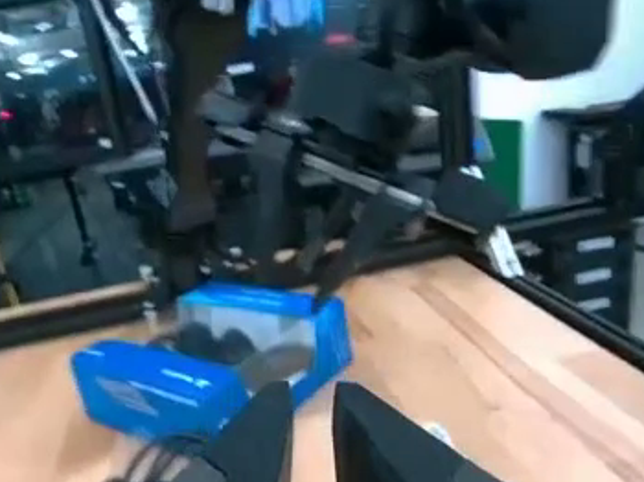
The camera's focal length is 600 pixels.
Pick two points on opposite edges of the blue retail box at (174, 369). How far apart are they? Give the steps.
True span ≈ 24.5 cm
Edge pixels: (82, 398), (344, 317)
Span in the image = √((344 − 82)² + (398 − 317)²) = 274 px
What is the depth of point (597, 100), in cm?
306.2
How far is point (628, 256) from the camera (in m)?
0.800
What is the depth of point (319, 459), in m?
0.439
